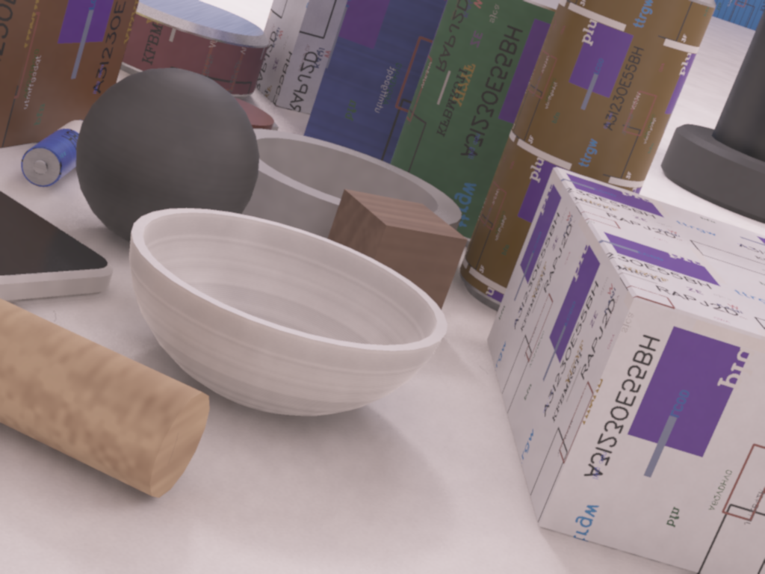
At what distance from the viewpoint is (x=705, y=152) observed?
893 millimetres

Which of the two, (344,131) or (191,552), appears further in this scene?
(344,131)

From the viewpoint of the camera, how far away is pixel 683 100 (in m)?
1.437

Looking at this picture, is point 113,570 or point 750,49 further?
point 750,49

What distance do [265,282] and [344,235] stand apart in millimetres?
67

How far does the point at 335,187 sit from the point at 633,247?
0.694 feet

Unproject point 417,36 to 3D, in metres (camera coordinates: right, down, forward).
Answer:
(0.016, -0.117, 0.639)

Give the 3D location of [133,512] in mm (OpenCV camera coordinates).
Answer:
(-53, 48, 290)

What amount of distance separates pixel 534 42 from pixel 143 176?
0.666 ft

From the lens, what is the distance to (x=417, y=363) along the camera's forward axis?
35.1 centimetres

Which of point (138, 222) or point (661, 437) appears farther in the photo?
point (138, 222)

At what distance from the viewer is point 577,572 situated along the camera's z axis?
33.2cm

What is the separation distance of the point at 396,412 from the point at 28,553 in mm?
145

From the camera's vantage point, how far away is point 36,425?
292 millimetres

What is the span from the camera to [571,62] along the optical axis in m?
0.483

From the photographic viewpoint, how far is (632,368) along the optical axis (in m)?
0.335

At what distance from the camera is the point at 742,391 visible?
33.7cm
